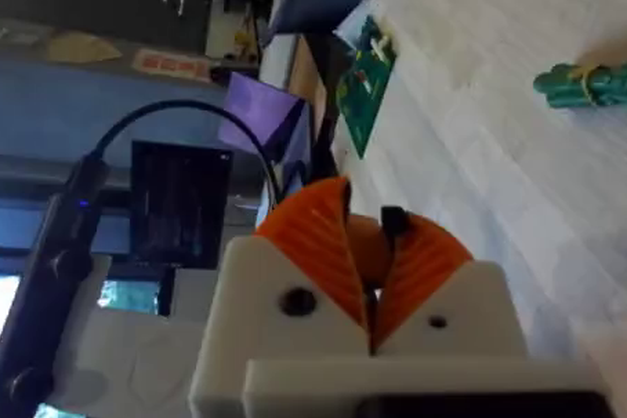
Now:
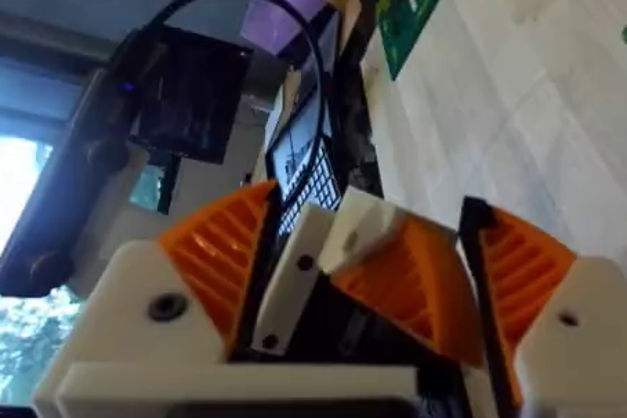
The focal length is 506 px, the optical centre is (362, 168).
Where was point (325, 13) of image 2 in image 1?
[297, 107]
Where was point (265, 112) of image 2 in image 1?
[253, 209]
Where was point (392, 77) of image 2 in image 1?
[360, 156]
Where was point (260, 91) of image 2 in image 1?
[245, 190]
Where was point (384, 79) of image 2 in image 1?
[353, 159]
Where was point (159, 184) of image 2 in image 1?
[155, 300]
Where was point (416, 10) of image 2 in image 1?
[370, 91]
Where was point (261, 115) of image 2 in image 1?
[249, 212]
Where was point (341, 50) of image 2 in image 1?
[316, 137]
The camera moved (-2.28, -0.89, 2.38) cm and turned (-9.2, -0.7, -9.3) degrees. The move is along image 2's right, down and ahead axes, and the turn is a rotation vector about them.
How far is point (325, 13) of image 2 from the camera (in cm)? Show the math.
In image 1: (297, 107)
Lens distortion: small
Corrected for the turn = (297, 107) rotated by (9.2, 0.7, 9.3) degrees = (319, 13)
Disparity in x = 319 - 325 = -6 px, too small to triangulate
Depth ~ 145.4 cm
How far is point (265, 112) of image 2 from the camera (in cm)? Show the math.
In image 1: (253, 209)
Lens distortion: small
Corrected for the turn = (253, 209) rotated by (9.2, 0.7, 9.3) degrees = (261, 110)
Disparity in x = 261 - 265 = -4 px, too small to triangulate
Depth ~ 209.1 cm
